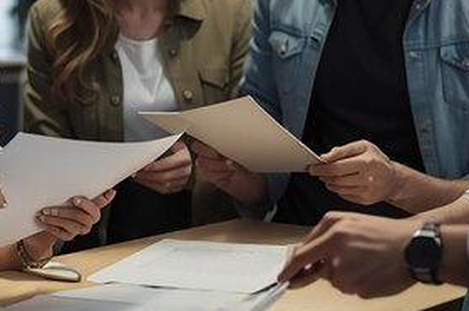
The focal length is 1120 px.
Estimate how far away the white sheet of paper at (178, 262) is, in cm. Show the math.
Opposite edges: (96, 272), (275, 282)
True size ≈ 31.5 cm
Apparent size = √((275 - 96)² + (282 - 272)²) = 179 px
Depth = focal length · true size / apparent size = 1120 · 31.5 / 179 = 197.1 cm
